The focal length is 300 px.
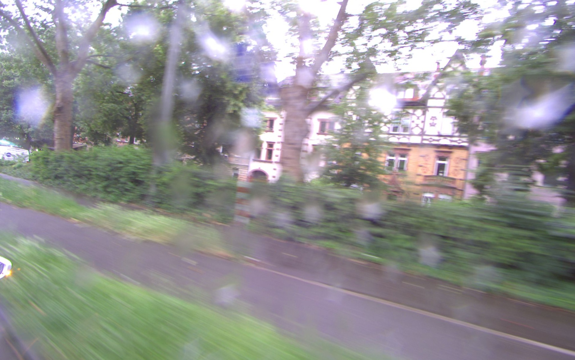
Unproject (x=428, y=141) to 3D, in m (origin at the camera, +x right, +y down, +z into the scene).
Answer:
(13.22, -4.22, 28.03)

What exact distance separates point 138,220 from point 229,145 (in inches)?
839

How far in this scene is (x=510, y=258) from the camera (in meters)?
4.91

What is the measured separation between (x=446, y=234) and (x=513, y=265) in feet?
4.27

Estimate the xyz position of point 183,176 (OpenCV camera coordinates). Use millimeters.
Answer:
(-3265, -344, 9143)

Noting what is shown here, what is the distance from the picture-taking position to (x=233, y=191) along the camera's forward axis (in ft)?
27.3

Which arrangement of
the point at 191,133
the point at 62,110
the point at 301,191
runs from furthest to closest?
the point at 191,133, the point at 62,110, the point at 301,191

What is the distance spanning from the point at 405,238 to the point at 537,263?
6.72 feet

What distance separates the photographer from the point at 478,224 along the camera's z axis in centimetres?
514

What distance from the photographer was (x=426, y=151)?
92.8 ft

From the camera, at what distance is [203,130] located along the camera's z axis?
75.8 ft

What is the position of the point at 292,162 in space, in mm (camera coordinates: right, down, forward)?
(92, -618, 7526)

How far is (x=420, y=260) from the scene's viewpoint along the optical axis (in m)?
5.54

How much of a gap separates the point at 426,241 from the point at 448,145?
25.3 m

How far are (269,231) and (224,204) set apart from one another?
6.39 feet

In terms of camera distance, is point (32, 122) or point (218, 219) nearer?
point (218, 219)

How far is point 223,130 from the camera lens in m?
21.6

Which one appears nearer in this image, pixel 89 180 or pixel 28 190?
pixel 28 190

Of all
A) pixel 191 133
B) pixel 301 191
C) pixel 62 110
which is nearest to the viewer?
pixel 301 191

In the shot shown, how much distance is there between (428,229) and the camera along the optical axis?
5.64m

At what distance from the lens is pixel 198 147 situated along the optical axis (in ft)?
75.1

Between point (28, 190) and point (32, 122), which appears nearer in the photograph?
point (28, 190)

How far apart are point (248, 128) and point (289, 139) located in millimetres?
14933
